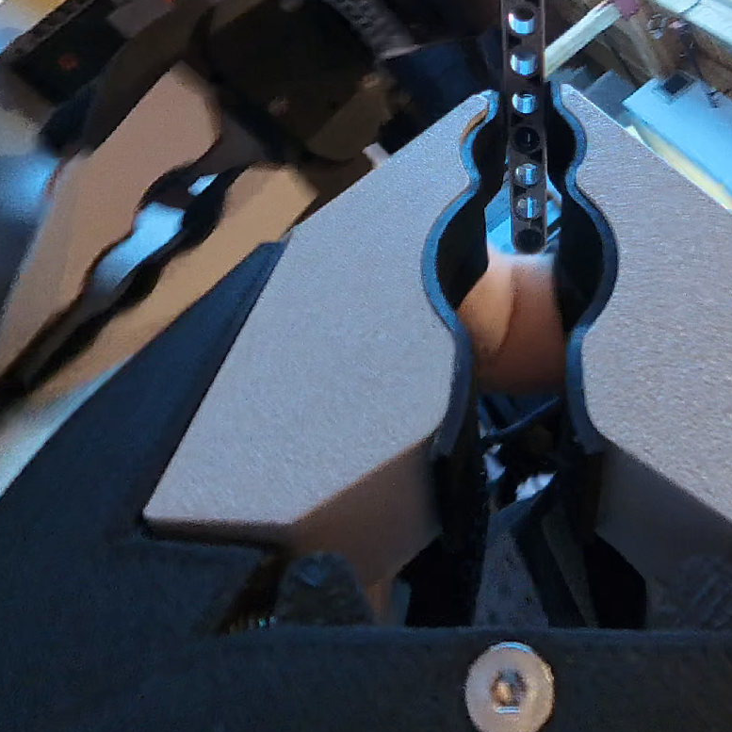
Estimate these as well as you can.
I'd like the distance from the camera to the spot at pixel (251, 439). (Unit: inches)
3.1
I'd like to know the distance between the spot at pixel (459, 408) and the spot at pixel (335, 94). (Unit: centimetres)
22.4
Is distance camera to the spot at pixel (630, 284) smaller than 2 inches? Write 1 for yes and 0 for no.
0
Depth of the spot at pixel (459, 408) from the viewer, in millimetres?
77
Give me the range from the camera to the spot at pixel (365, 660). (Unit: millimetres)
60
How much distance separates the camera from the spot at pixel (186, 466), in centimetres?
7.9
